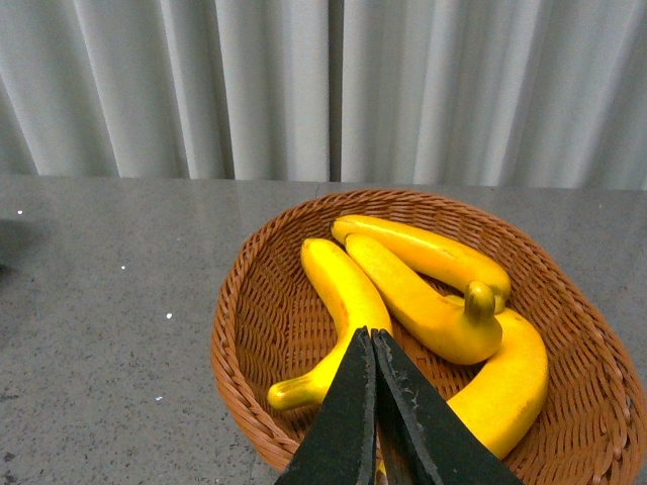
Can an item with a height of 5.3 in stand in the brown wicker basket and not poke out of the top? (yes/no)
No.
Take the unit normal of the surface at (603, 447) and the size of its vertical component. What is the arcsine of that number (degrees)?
27
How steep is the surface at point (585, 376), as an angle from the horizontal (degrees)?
66
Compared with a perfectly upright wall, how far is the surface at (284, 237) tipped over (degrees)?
17
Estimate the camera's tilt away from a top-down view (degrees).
60
